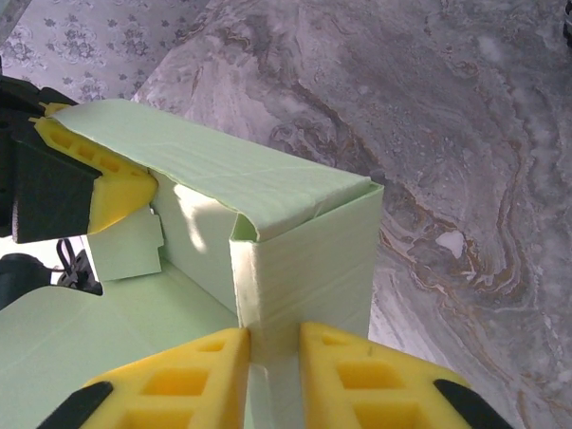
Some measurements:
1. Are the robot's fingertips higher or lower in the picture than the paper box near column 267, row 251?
In the picture, the robot's fingertips appear lower than the paper box near column 267, row 251.
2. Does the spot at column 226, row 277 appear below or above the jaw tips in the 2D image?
In the 2D image, the spot at column 226, row 277 is above the jaw tips.
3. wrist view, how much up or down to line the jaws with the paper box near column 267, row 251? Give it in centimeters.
Should be 2.9cm up.
